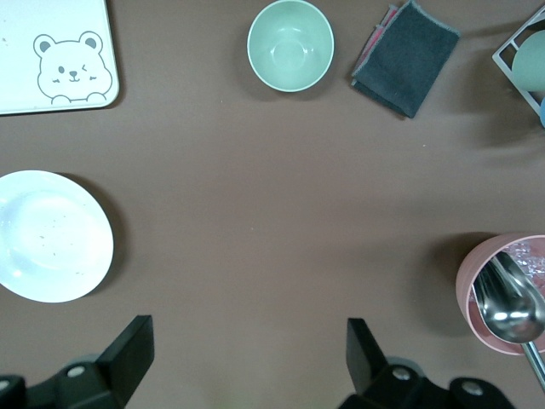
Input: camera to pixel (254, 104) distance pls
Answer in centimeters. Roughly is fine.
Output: approximately 52 cm
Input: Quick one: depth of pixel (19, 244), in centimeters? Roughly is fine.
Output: approximately 56 cm
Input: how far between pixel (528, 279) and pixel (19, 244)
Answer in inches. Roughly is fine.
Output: approximately 33 in
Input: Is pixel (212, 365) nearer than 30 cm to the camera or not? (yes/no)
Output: no
